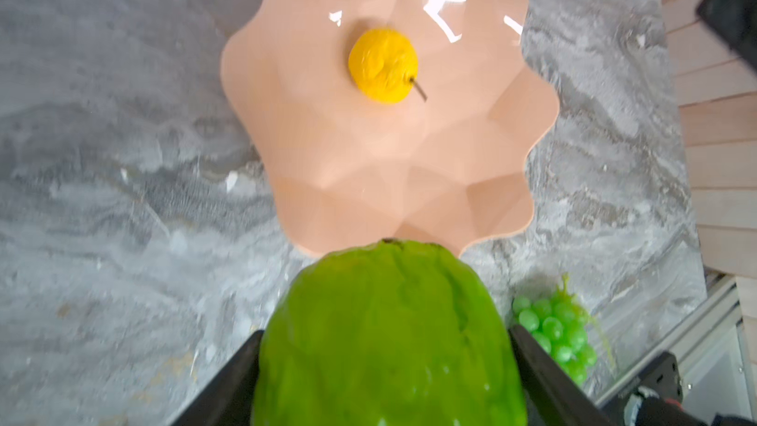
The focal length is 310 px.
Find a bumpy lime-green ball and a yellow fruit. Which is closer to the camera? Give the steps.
Bumpy lime-green ball: at (387, 352), depth ≈ 6.7 cm
Yellow fruit: at (381, 57), depth ≈ 22.1 cm
Depths: 6.7 < 22.1
Closer: bumpy lime-green ball
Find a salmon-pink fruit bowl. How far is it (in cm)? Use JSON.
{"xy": [412, 169], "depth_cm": 27.1}
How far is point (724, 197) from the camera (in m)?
0.52
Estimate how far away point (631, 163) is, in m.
0.42
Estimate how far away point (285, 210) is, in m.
0.20
